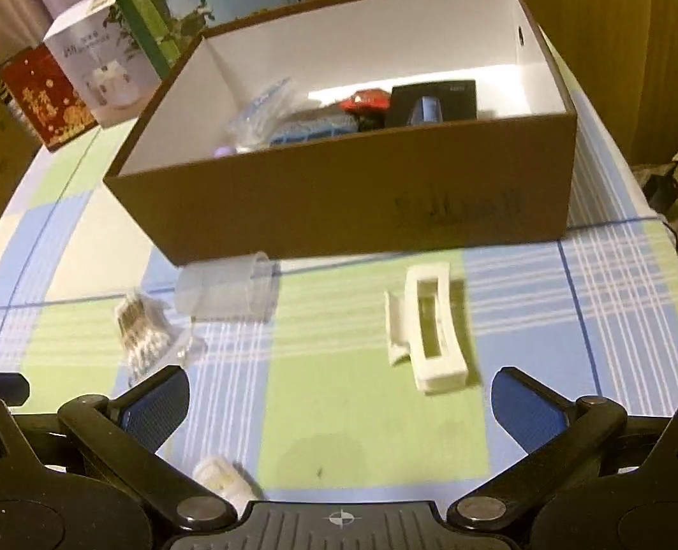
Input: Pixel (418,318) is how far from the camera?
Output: approximately 30.1 centimeters
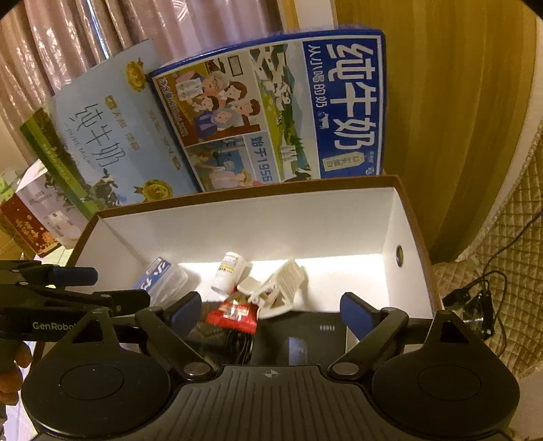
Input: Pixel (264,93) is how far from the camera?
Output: approximately 26.4 centimeters
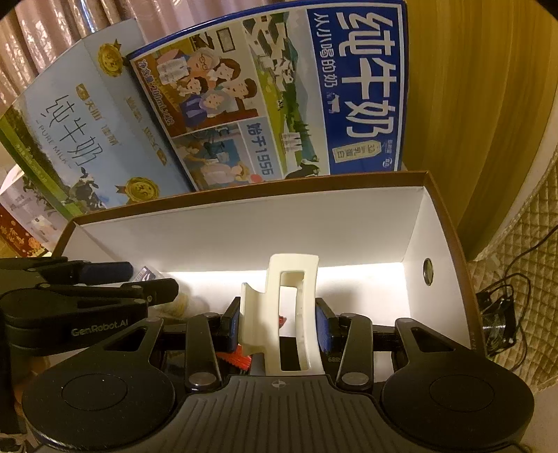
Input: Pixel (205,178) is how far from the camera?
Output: approximately 32.9 centimeters
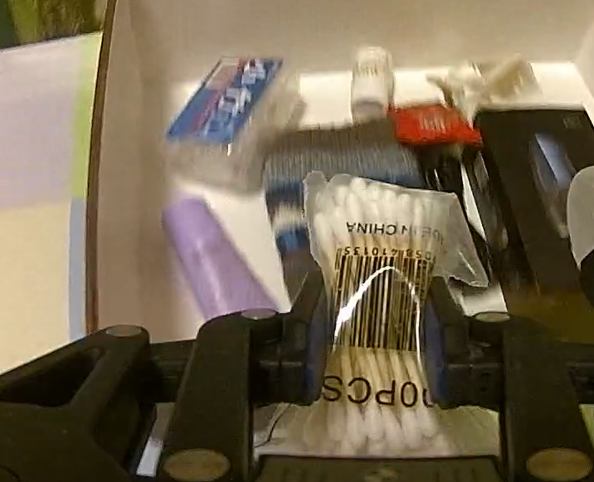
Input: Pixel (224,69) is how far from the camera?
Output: approximately 37.8 centimeters
